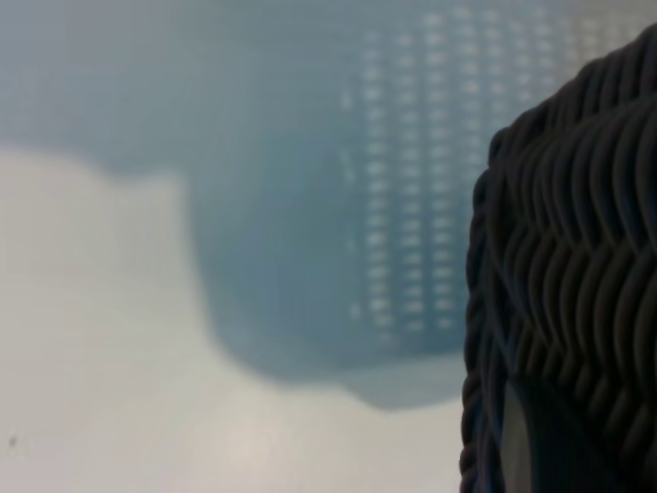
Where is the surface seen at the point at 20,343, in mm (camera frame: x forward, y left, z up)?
(206, 121, -43)

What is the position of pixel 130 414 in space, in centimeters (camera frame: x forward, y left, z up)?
(22.1, 8.5, -7.5)

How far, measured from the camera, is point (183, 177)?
22.0cm

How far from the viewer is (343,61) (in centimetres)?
24.0

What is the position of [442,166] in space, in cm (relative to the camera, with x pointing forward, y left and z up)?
(26.2, -5.3, 3.2)

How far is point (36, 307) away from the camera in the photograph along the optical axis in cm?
20.7

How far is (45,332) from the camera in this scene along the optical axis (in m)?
0.208

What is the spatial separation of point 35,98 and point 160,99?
0.044m

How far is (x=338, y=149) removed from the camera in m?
0.243

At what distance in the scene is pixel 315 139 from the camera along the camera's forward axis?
0.238 m

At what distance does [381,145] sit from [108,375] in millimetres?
155

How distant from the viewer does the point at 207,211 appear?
225mm

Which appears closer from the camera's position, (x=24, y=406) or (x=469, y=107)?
(x=24, y=406)

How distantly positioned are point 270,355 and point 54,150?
0.401ft

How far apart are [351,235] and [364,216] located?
0.011m

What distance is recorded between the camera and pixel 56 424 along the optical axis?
0.695 ft

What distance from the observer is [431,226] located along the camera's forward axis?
0.262 metres

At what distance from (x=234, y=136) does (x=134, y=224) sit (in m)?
0.055

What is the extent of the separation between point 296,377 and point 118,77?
0.487 feet

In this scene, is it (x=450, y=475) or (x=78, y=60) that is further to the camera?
(x=450, y=475)
